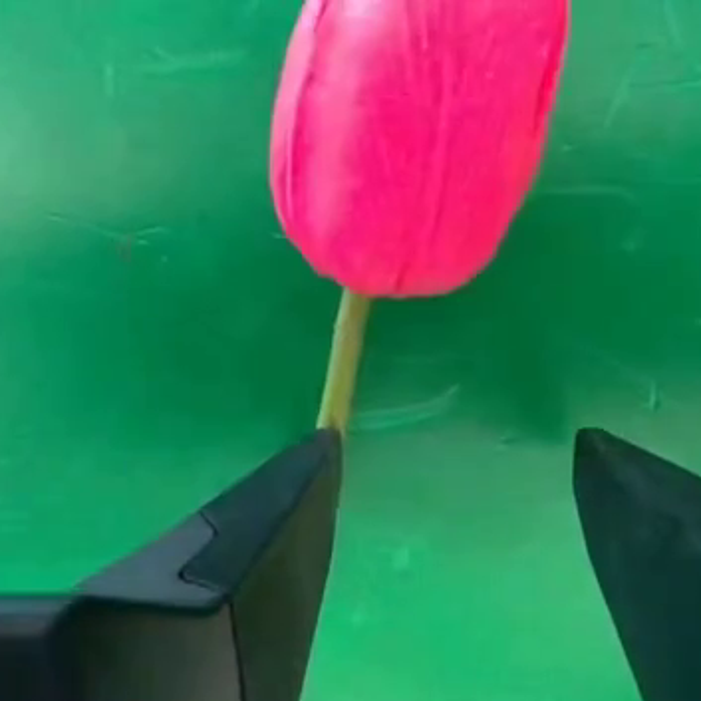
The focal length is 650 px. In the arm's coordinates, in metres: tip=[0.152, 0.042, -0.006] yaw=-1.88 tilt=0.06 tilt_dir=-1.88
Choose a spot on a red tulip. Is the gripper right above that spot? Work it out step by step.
Red tulip: at (414, 130)
Where the gripper would land: (469, 446)
Offset right in the picture ≈ -0.011 m
Offset up in the picture ≈ 0.053 m
Picture right, in the arm's axes = (cos(yaw), sin(yaw)) = (cos(-1.88), sin(-1.88)) = (-0.304, -0.953)
Picture up, in the arm's axes = (-sin(yaw), cos(yaw)) = (0.953, -0.304)
Move = offset right · picture right + offset up · picture up = -0.011 · (-0.304, -0.953) + 0.053 · (0.953, -0.304) = (0.054, -0.006) m
New position = tip + move = (0.152, 0.042) + (0.054, -0.006) = (0.206, 0.036) m
Length of the move = √(0.054² + (-0.006)²) = 0.054 m
Lined up (within 0.02 m)? 0.054 ≥ 0.02, so no
